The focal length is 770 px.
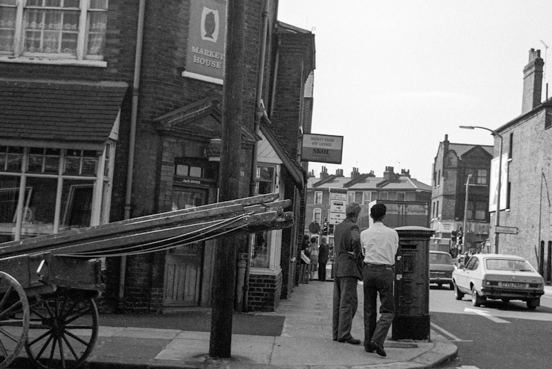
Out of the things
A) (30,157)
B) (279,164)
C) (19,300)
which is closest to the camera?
(19,300)

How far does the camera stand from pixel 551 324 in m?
16.4

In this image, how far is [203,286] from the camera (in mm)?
14552

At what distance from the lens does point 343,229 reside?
430 inches

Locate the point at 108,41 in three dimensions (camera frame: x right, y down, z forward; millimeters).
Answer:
(-2961, -2542, 13863)

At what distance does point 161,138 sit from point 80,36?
2.34 metres

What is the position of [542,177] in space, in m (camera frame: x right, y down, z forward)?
(16.94, -0.41, 47.92)

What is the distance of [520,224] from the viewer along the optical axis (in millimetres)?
51440

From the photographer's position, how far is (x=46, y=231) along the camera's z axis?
43.5ft

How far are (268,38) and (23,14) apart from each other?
231 inches

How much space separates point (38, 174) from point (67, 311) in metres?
5.18

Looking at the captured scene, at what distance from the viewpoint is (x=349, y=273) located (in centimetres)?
1081

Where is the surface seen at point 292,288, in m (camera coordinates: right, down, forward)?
(0.50, 3.05, 22.67)

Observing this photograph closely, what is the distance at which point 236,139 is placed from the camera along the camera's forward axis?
9.18 meters

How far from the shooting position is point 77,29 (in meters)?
14.0

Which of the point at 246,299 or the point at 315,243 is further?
the point at 315,243

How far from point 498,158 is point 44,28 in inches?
1961

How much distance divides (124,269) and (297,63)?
30.0ft

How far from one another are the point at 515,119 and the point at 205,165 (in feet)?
147

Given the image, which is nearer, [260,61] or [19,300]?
[19,300]

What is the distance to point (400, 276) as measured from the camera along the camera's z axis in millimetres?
11476

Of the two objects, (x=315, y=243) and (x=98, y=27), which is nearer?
(x=98, y=27)

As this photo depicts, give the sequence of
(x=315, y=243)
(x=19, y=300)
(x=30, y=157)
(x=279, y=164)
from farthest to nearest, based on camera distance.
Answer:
1. (x=315, y=243)
2. (x=279, y=164)
3. (x=30, y=157)
4. (x=19, y=300)
